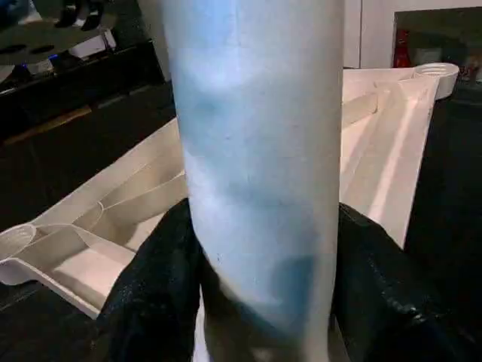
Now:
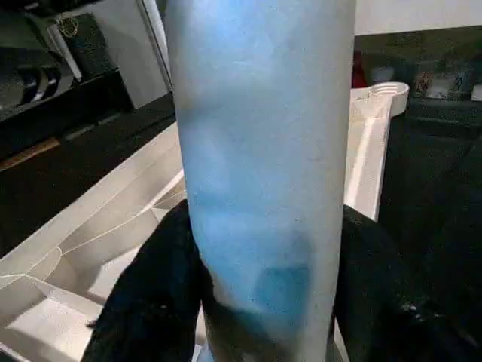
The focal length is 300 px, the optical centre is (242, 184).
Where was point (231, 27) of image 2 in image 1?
moved
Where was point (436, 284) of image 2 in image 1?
[471, 267]
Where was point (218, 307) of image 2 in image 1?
on the gripper
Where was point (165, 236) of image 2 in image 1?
on the gripper
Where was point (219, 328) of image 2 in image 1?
on the gripper
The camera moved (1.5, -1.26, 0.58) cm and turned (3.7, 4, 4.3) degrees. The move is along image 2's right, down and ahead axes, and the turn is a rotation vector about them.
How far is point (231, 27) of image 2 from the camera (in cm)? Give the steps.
Same point in image 1: it moved, so can't triangulate
Depth ≈ 6.2 cm
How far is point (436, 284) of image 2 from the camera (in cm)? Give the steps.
Same point in image 1: (471, 267)
Lens distortion: small
Without the rotation = (471, 267) rotated by (-3.7, -4, -4.3) degrees = (449, 267)
Shift in y = 267 - 284 = -17 px
Pixels from centre = 267 - 184 = 83 px
Depth = (focal length · move down - pixels from centre · move ahead) / shift = (300 · (-1.26) - 83 · 0.58) / (-17) = (-378 - 48.14) / (-17) = -426.14 / (-17) = 25.1 cm
